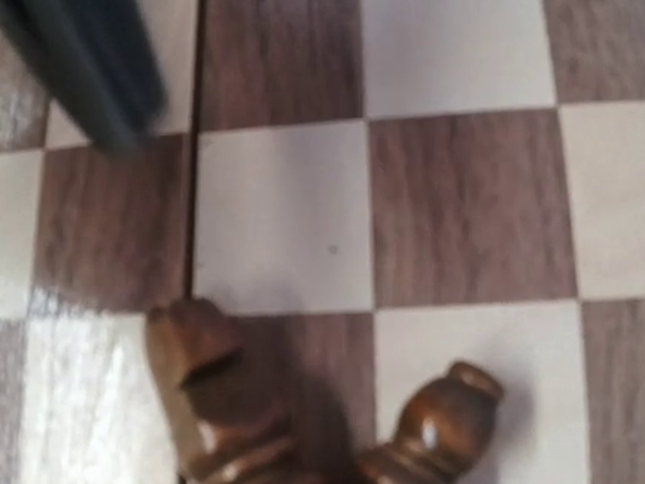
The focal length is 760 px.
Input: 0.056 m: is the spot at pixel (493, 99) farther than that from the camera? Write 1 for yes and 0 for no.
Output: 1
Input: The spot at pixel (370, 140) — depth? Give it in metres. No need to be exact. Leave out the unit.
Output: 0.12
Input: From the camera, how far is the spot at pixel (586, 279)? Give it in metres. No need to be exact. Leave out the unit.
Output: 0.11
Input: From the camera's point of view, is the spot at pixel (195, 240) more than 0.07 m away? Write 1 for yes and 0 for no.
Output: 1
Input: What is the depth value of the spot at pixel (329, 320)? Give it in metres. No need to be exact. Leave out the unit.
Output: 0.11
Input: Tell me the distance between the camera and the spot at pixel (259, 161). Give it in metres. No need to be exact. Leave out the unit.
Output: 0.12
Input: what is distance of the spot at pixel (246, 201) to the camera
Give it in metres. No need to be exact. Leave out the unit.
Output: 0.12
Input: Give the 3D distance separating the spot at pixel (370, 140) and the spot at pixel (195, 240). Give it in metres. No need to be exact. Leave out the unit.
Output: 0.03
